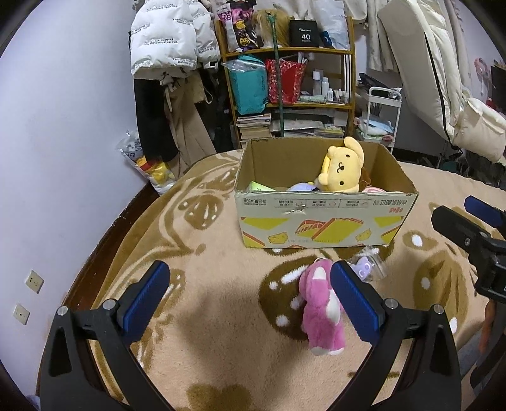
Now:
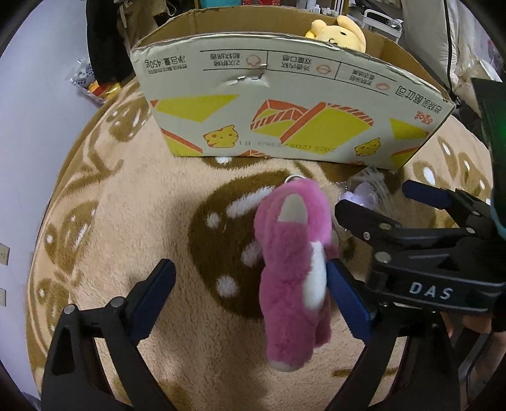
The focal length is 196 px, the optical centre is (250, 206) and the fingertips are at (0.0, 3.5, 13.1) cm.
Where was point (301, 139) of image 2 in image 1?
[323, 237]
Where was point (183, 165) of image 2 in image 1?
[252, 252]
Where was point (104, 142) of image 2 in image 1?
[182, 227]
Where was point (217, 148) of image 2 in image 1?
[274, 243]
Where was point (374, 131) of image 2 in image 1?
[365, 226]
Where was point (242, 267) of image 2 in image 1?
[291, 310]
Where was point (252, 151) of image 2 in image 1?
[295, 245]
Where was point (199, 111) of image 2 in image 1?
[268, 225]
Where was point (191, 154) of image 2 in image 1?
[257, 246]
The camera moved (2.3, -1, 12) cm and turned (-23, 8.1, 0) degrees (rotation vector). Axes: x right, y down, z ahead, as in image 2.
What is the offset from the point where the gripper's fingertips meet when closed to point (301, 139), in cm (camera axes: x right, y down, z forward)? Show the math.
Same point in image 1: (323, 237)
Lens distortion: too large to triangulate
Depth by eye ≈ 14.6 cm
Right of the camera ≈ 4.1 cm
Down from the camera ≈ -5.3 cm
From the fingertips = (right, down, depth) - fingertips = (4.1, -5.3, 14.6) - (0.0, 3.5, 13.1) = (4.1, -8.8, 1.5) cm
Between the fingers? no
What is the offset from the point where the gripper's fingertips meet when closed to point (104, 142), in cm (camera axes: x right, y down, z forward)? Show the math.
Same point in image 1: (182, 227)
Lens distortion: too large to triangulate
Depth by eye ≈ 21.0 cm
Right of the camera ≈ -20.7 cm
Down from the camera ≈ -9.1 cm
From the fingertips = (right, down, depth) - fingertips = (-20.7, -9.1, 21.0) - (0.0, 3.5, 13.1) = (-20.7, -12.6, 7.9) cm
Between the fingers? no
